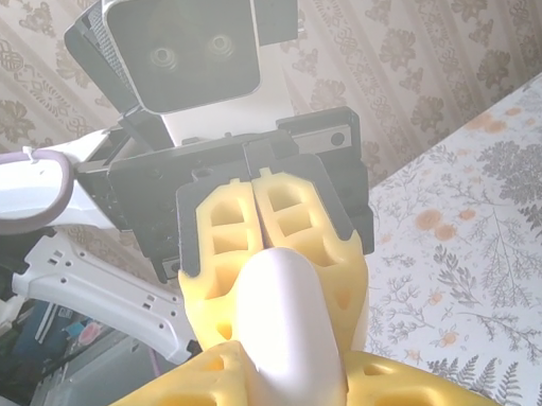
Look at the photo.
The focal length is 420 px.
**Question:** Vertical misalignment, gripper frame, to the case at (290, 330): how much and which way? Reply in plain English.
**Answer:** Relative to where the jaws point in the wrist view, the case at (290, 330) is 1.2 cm up.

